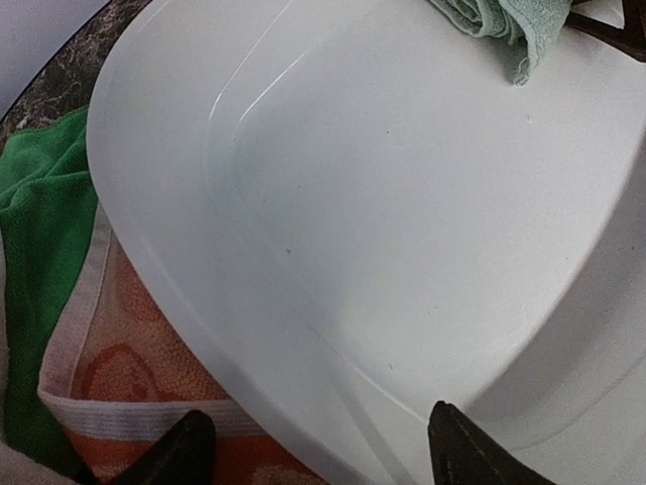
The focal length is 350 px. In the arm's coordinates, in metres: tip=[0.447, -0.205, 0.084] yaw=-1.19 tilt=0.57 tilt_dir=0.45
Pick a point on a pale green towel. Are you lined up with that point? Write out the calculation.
Pale green towel: pixel (476, 17)
Where the gripper would land: (327, 378)
Error right in the image ~ 0.093 m
Error up in the image ~ 0.191 m
Image right, in the arm's axes = (cos(yaw), sin(yaw)) = (cos(-1.19), sin(-1.19)) = (0.372, -0.928)
Image up, in the arm's axes = (-sin(yaw), cos(yaw)) = (0.928, 0.372)
Move = error right * image right + error up * image up = 0.093 * (0.372, -0.928) + 0.191 * (0.928, 0.372) = (0.212, -0.015) m
Goal = tip + move = (0.447, -0.205) + (0.212, -0.015) = (0.659, -0.220) m
Length of the move = sqrt(0.212**2 + (-0.015)**2) = 0.213 m
Lined up (within 0.02 m)? 0.213 >= 0.02, so no
